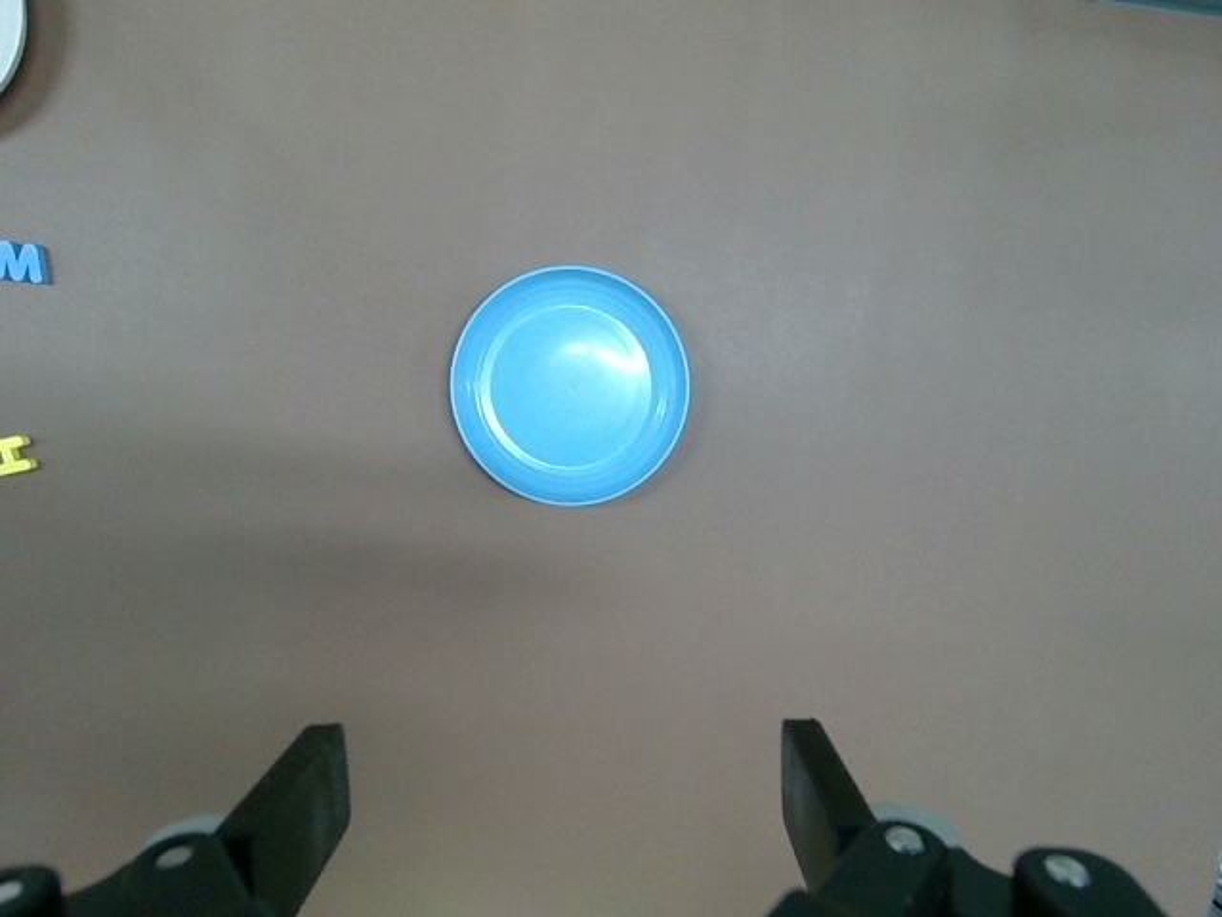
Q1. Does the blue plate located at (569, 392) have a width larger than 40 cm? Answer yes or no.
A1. No.

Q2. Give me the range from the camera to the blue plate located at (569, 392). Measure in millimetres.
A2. 625 mm from the camera.

